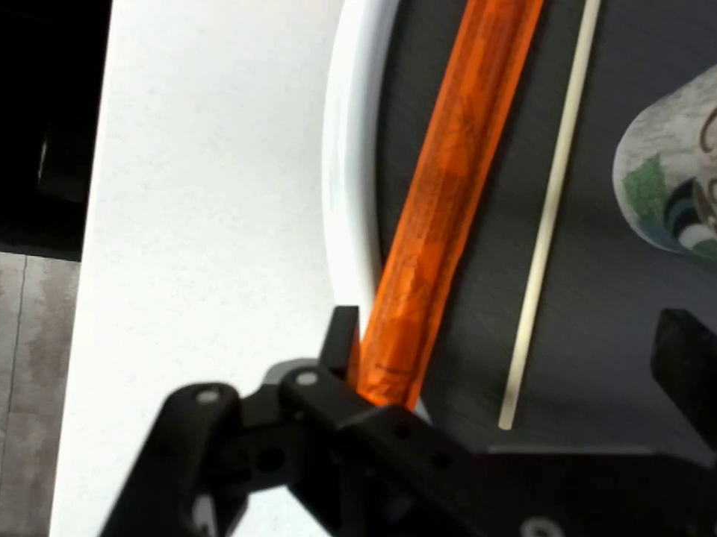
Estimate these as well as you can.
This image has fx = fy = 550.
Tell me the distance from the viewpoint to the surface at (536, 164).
19.9 cm.

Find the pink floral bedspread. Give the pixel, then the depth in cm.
I'd need a view that shows the pink floral bedspread, and this one doesn't.

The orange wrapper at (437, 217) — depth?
18.6 cm.

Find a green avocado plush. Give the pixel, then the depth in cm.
I don't see a green avocado plush.

